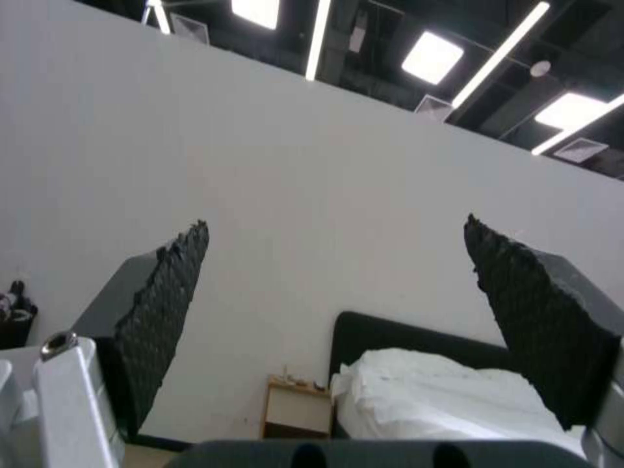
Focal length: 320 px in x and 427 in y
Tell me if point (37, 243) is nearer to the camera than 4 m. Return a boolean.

true

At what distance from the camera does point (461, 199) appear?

around 2.6 m

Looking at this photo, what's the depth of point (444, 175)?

around 2.6 m

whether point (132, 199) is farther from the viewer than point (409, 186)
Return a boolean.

false

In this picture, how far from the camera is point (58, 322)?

around 2.0 m

